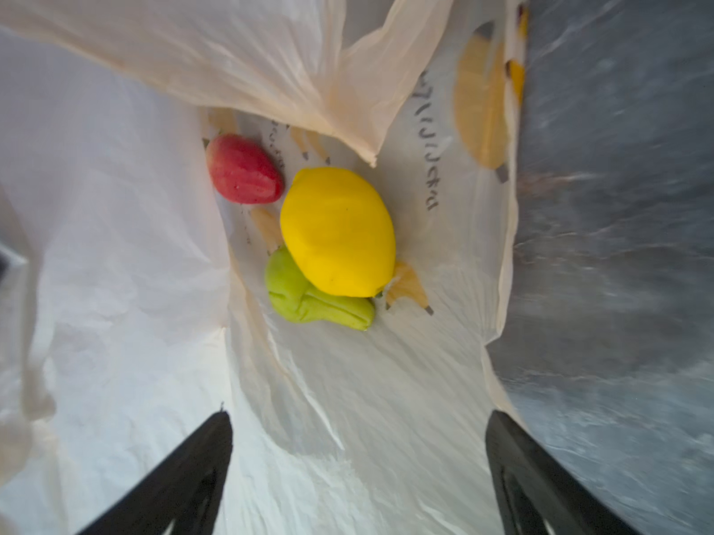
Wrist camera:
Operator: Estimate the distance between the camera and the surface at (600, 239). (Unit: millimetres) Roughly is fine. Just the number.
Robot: 126
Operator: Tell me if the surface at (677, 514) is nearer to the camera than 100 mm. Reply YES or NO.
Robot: NO
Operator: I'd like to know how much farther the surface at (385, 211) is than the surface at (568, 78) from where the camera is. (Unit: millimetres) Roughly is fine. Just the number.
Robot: 70
